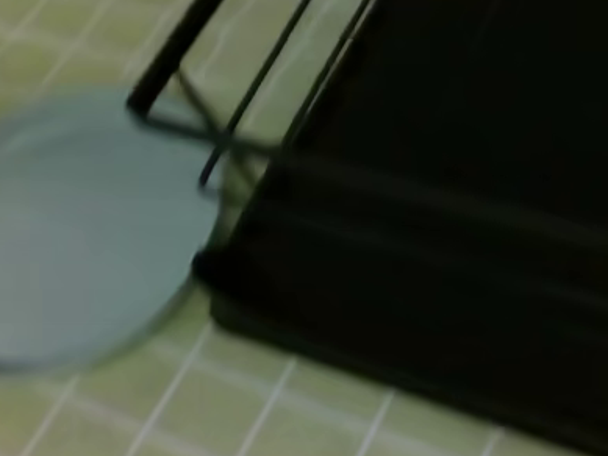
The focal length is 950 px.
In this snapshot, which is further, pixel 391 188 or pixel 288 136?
pixel 288 136

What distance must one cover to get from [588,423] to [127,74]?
323 millimetres

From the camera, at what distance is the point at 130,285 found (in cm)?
46.1

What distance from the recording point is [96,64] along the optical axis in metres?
0.557

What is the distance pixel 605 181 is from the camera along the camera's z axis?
418 millimetres

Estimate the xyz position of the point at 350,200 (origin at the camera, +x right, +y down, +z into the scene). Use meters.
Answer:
(0.022, -0.013, 0.444)

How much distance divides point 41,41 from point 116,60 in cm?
5.7

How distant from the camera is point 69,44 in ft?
1.878

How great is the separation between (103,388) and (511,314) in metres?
0.185

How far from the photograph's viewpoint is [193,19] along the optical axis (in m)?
0.373

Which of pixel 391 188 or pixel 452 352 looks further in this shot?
pixel 452 352

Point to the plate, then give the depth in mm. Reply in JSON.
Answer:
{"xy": [41, 241], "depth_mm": 489}

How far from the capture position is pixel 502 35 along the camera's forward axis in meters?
0.478

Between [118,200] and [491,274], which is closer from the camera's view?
[491,274]

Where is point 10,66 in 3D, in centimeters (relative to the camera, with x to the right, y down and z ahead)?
(-17.3, -9.5, 57.2)

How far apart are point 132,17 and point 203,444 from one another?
281 mm

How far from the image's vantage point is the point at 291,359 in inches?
16.35

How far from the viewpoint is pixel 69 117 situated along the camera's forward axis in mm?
537
